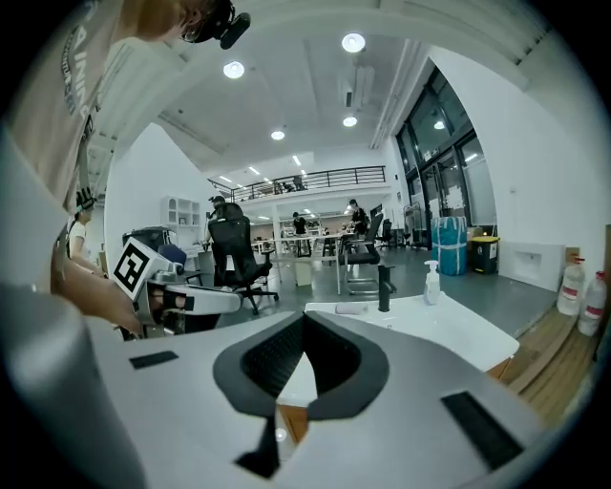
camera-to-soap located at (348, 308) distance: 0.5 metres.
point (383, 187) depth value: 5.7 metres.
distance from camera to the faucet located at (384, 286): 0.5 metres.
